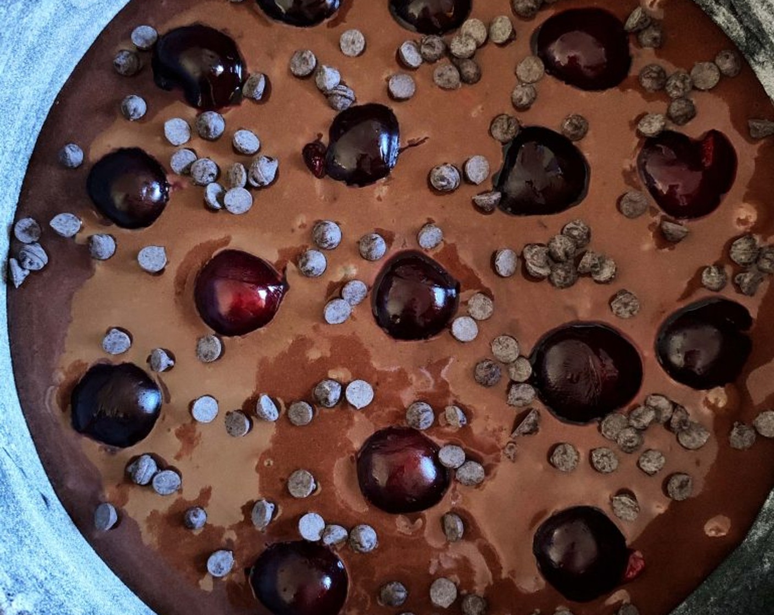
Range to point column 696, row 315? 29.1 centimeters
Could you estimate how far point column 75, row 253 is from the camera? 30.1 centimeters
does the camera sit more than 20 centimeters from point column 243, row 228 Yes
